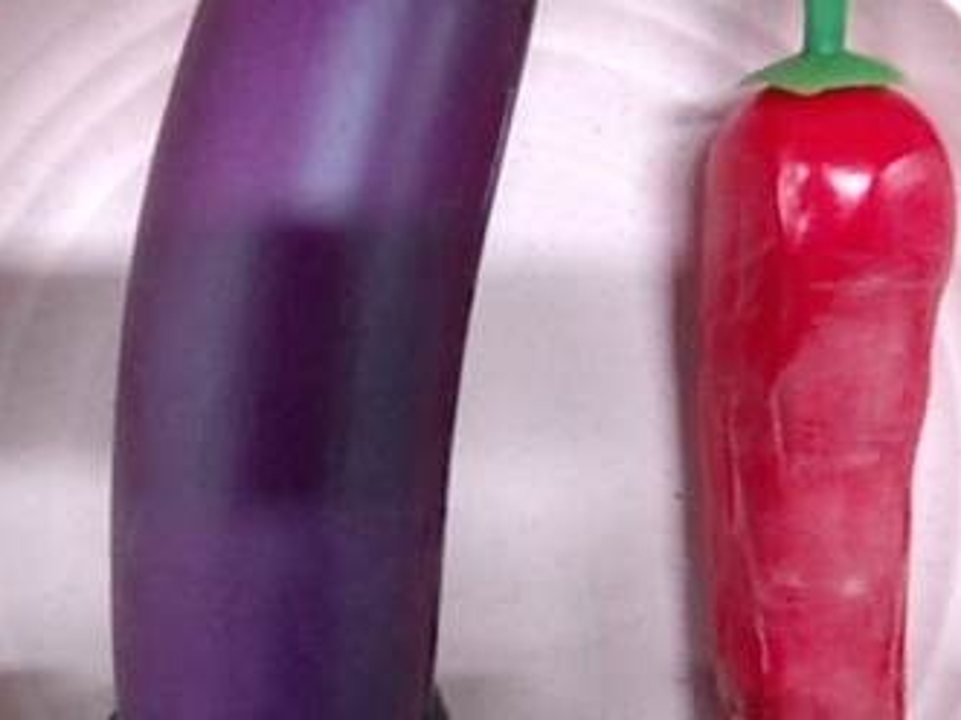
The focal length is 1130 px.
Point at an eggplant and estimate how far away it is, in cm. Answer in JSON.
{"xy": [355, 47], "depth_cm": 10.3}
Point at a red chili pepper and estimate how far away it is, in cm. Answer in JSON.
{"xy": [831, 207], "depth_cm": 14.5}
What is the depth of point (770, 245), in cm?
14.8
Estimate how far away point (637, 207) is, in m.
0.168
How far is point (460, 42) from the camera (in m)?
0.106
